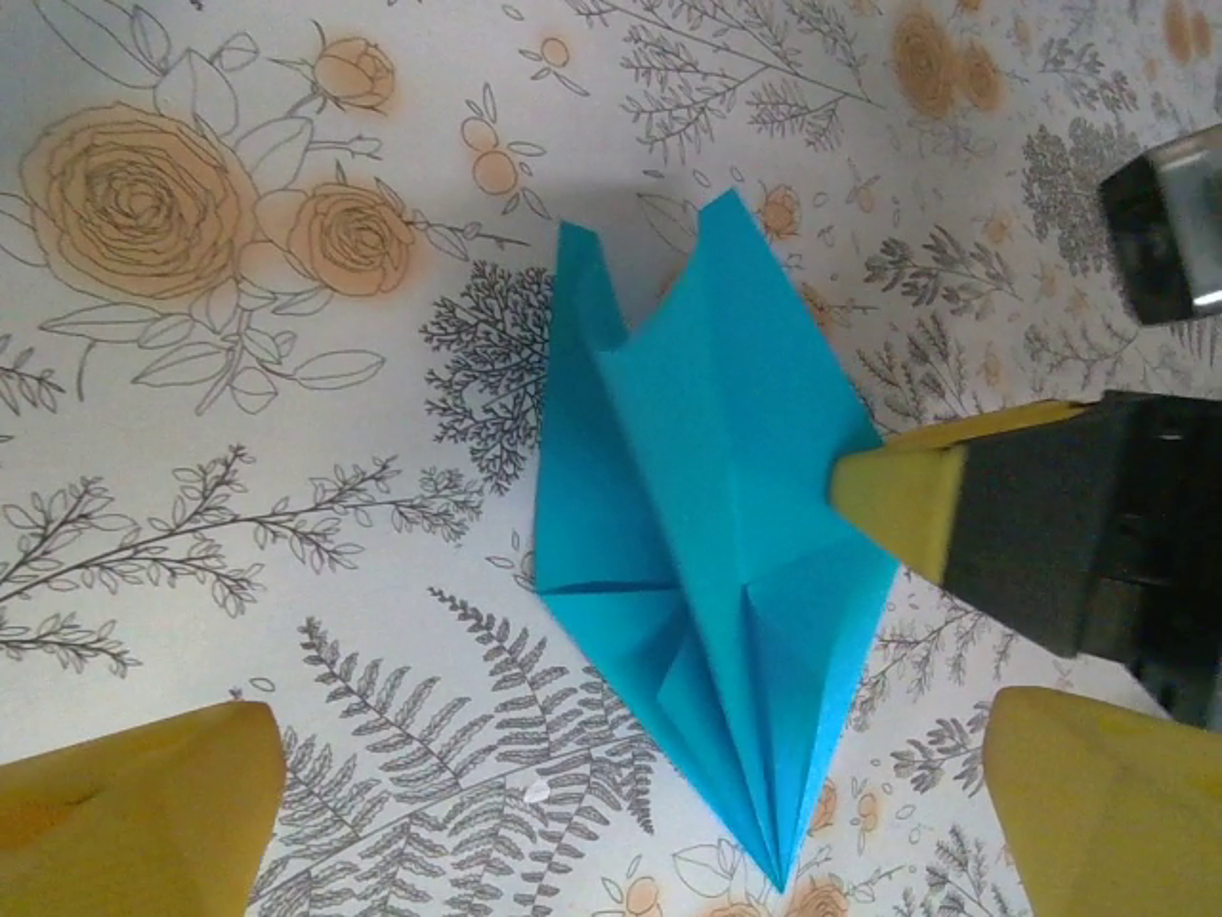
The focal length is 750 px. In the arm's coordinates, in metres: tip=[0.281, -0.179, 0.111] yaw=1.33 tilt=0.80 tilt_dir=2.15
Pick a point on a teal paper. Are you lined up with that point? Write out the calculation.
Teal paper: pixel (697, 564)
Where the gripper would land if it went straight down: (392, 645)
Error right in the picture ≈ 0.066 m
Error up in the picture ≈ 0.017 m
Picture right, in the arm's axes = (cos(yaw), sin(yaw)) = (cos(1.33), sin(1.33)) = (0.238, 0.971)
Picture up, in the arm's axes = (-sin(yaw), cos(yaw)) = (-0.971, 0.238)
Move = error right × picture right + error up × picture up = 0.066 × (0.238, 0.971) + 0.017 × (-0.971, 0.238) = (-0.001, 0.068) m
Goal = tip + move = (0.281, -0.179) + (-0.001, 0.068) = (0.280, -0.111) m
Length of the move = √((-0.001)² + 0.068²) = 0.068 m
Lined up (within 0.02 m)? 0.068 ≥ 0.02, so no
